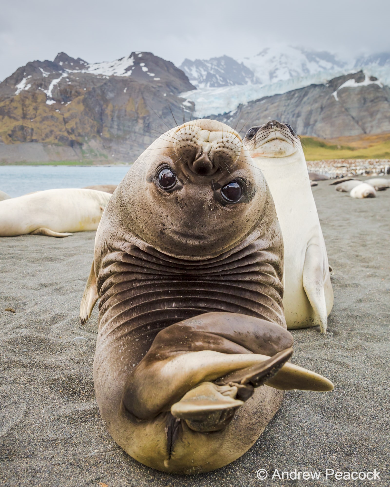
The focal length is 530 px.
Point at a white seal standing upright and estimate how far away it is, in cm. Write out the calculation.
Location: (295, 224)
Opposite edges: (273, 120), (321, 332)
Span in pixels = sqrt((321 - 273)^2 + (332 - 120)^2) = 217 px
Actual span: about 75.0 cm
Distance = focal length * actual span / span in pixels = 530 * 75.0 / 217 = 183.2 cm
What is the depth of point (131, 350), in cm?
108.3
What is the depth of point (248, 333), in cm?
102.8
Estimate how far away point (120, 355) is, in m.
1.090
